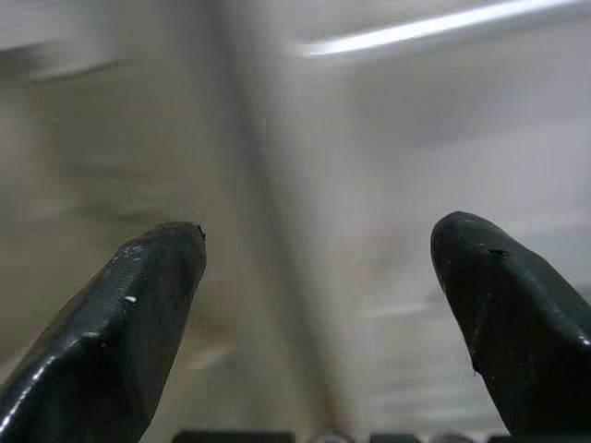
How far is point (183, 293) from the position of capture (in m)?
0.085

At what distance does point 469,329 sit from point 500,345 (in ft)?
0.042

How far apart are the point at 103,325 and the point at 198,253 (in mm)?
40

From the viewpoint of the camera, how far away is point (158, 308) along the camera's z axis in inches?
2.81

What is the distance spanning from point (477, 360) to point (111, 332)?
0.072m

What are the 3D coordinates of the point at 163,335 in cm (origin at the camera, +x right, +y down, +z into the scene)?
(-2.6, 2.3, 7.4)

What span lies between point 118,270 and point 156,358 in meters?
0.018

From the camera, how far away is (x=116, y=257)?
0.242 ft

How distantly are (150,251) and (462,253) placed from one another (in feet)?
0.220

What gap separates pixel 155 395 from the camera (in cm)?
7.3

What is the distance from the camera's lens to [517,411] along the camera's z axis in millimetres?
67

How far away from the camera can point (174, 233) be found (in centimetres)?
8.7

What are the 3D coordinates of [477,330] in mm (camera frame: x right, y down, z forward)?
(38, 23, 79)

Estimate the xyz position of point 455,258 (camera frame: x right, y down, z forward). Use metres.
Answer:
(0.037, 0.009, 0.087)

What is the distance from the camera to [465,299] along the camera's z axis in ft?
0.275

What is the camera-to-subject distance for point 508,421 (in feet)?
0.229

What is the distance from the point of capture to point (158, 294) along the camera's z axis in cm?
7.1
